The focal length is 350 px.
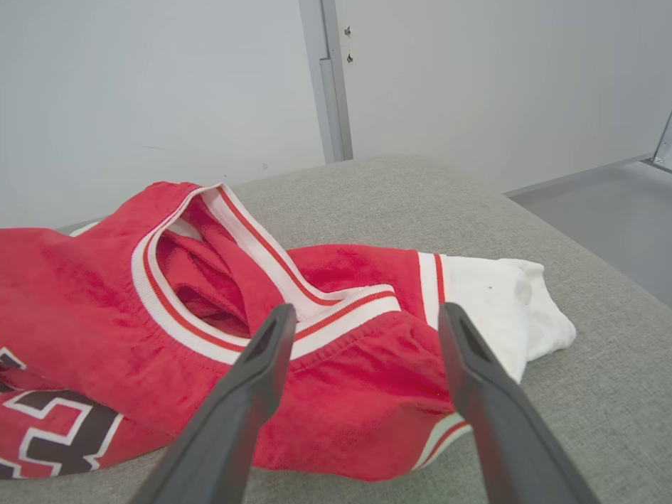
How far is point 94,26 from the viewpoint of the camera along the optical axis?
0.404 m

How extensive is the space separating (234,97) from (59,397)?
445mm

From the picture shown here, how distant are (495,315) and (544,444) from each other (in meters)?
0.118

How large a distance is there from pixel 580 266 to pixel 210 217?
0.246 meters

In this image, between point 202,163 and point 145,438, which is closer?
point 145,438

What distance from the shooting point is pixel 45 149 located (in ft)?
1.465

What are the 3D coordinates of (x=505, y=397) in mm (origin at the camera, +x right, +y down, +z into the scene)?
(35, 30, 70)

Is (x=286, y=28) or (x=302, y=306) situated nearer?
(x=302, y=306)

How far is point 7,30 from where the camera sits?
376 millimetres

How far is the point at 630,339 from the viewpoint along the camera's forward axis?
18.7cm

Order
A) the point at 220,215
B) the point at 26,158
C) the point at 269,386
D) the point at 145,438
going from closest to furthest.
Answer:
the point at 269,386 → the point at 145,438 → the point at 220,215 → the point at 26,158

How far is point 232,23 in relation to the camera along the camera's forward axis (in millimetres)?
455

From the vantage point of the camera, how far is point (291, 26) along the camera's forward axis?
484 mm

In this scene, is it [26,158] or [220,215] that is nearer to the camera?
[220,215]

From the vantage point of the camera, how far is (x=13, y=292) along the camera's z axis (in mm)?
181

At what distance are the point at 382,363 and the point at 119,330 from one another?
127 millimetres

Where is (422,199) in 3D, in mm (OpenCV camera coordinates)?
(76, -47, 309)

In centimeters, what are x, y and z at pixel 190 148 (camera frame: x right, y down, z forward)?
(-20.7, -14.8, 51.4)

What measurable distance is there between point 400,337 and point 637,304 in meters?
0.173

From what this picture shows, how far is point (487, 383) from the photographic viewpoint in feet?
0.243

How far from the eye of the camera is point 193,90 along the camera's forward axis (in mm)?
477

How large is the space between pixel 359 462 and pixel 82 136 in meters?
0.515

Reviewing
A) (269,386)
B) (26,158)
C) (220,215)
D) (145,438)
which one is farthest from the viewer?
(26,158)
